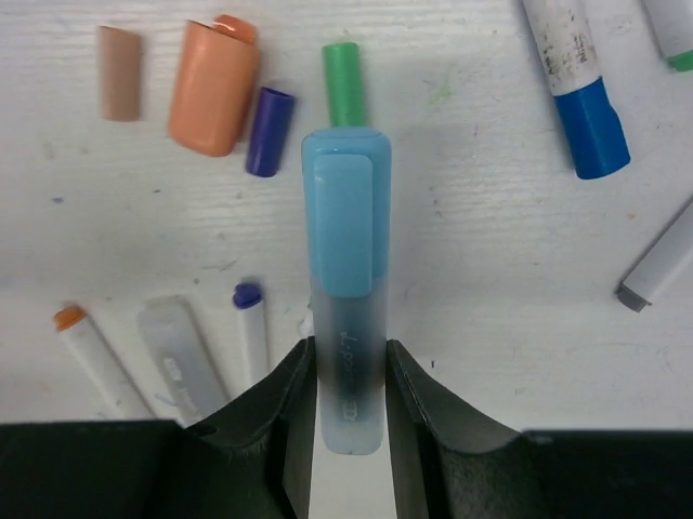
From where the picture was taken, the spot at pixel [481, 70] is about 14.5 cm away.
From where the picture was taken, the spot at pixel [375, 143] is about 10.5 cm away.
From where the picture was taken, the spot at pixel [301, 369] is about 11.0 cm away.
